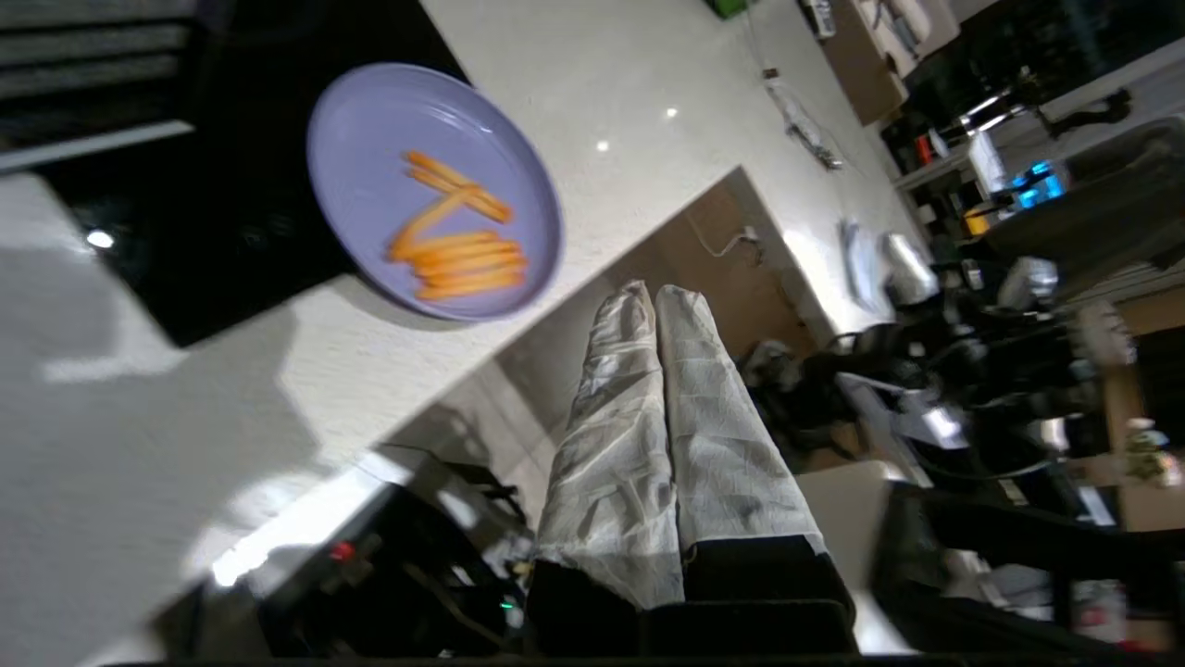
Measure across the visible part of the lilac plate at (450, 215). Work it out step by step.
Physical size ≈ 19.6 cm
Endpoints: (353, 70), (514, 311)
Size in pixels = √((514 − 353)² + (311 − 70)²) = 290 px
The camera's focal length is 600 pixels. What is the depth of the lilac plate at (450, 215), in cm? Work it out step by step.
Depth = focal length × physical size / size in pixels = 600 × 19.6 / 290 = 40.6 cm
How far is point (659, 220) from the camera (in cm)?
66.0
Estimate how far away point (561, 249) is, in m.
0.49
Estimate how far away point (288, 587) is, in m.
0.86
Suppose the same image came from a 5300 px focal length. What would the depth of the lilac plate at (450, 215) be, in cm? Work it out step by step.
Depth = focal length × physical size / size in pixels = 5300 × 19.6 / 290 = 358.2 cm
